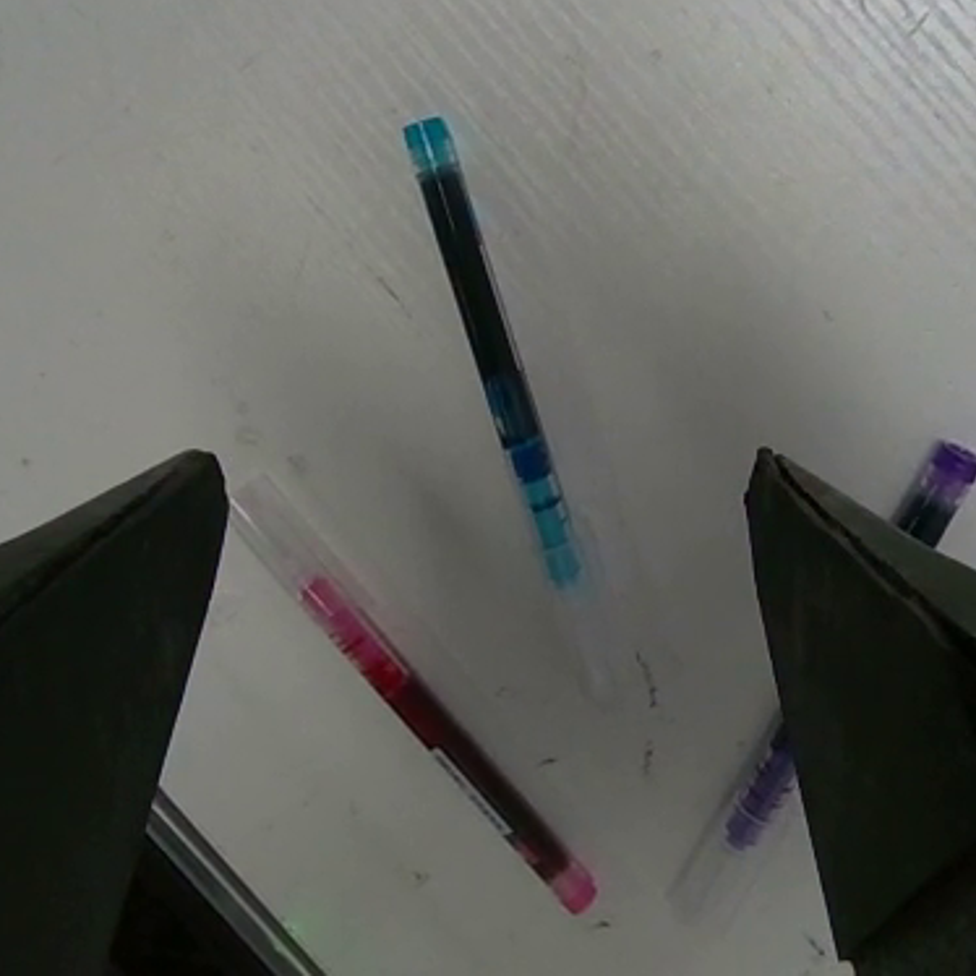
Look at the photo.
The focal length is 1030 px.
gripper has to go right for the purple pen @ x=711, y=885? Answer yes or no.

Yes.

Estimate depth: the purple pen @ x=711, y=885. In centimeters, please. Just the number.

26.3

